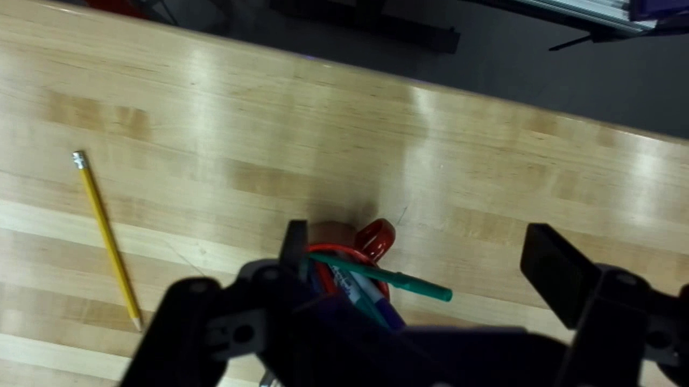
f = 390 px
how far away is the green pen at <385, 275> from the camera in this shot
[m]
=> roughly 0.262 m
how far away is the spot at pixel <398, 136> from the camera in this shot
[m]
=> roughly 0.346 m
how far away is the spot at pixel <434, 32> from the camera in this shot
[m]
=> roughly 1.204 m
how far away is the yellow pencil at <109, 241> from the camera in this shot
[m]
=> roughly 0.357 m
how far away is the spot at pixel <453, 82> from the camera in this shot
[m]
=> roughly 1.234 m
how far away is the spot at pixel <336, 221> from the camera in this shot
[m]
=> roughly 0.360 m
